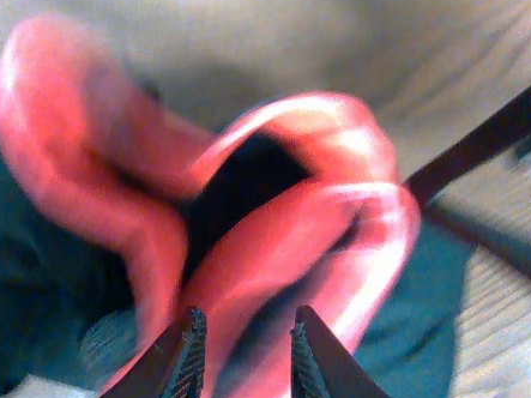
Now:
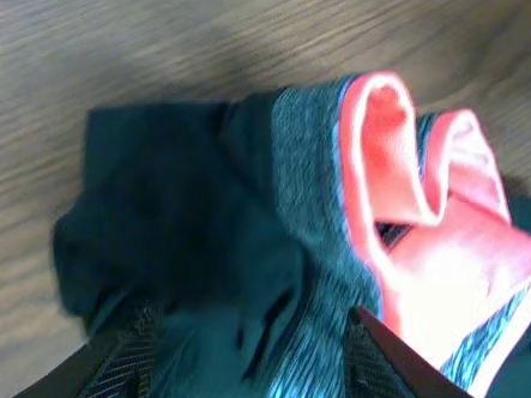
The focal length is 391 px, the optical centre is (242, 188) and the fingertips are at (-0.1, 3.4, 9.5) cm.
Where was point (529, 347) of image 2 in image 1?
[407, 355]
